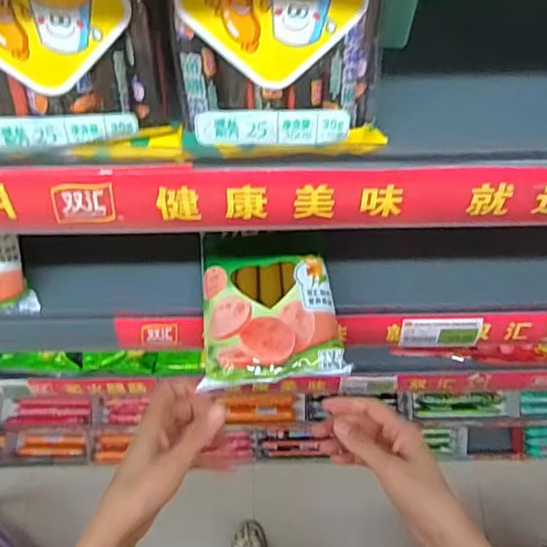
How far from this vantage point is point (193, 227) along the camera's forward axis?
1.103ft

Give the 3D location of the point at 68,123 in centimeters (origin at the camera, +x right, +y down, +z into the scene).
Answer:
(-11.1, -8.1, 29.4)

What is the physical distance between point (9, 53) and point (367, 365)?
596mm

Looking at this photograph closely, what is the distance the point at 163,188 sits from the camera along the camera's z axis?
315 millimetres

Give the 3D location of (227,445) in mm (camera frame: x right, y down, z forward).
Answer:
(-102, 382, 1207)

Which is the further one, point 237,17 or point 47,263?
point 47,263

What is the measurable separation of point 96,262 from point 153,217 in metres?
0.246

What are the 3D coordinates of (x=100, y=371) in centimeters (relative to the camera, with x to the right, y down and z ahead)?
(-23.0, 13.0, 72.1)

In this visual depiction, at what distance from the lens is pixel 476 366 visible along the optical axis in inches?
29.38

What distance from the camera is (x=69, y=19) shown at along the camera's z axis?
0.264 meters

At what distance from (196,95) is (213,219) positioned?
7.8 cm

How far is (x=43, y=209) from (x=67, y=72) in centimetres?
8.6

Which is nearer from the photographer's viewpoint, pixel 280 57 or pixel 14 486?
pixel 280 57

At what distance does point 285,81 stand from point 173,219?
10.8cm

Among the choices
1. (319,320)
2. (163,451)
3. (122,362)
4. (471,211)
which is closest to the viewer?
(471,211)

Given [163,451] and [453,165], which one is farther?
[163,451]

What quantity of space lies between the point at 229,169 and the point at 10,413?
871mm

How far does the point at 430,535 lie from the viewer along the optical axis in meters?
0.422

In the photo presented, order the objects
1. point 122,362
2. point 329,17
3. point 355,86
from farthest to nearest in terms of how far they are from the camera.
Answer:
point 122,362
point 355,86
point 329,17

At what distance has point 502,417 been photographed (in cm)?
99.5

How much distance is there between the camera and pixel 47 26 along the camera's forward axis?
26.6cm

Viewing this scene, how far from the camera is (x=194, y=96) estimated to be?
28.4cm

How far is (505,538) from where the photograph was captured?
4.187 feet
